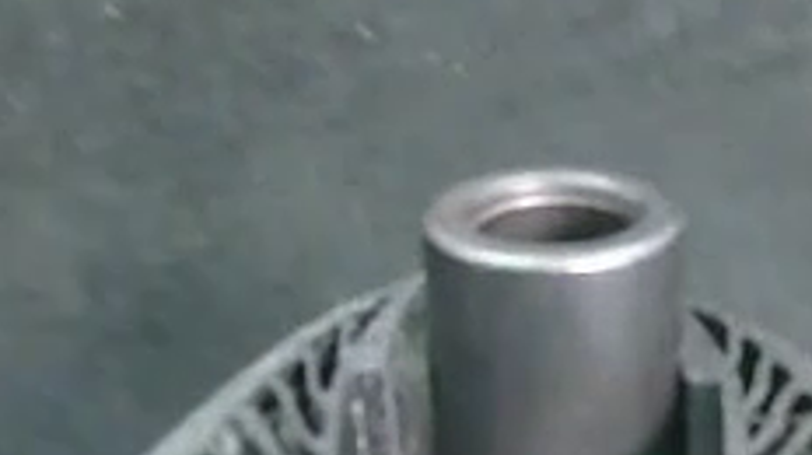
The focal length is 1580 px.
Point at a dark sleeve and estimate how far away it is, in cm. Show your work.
Position in the image: (547, 302)
Opposite edges: (432, 438), (684, 429)
Size in the image = sqrt((684 - 432)^2 + (438 - 429)^2) = 252 px
Real size: about 1.9 cm
Depth = focal length * real size / size in the image = 1580 * 1.9 / 252 = 11.9 cm
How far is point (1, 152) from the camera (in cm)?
19.6
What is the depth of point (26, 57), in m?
0.203
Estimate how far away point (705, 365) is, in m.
0.122
